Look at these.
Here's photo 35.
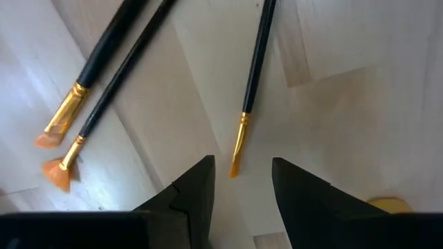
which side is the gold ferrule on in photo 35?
Left
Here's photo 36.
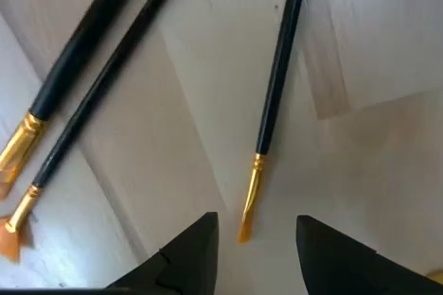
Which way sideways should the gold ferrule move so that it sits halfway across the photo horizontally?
Right
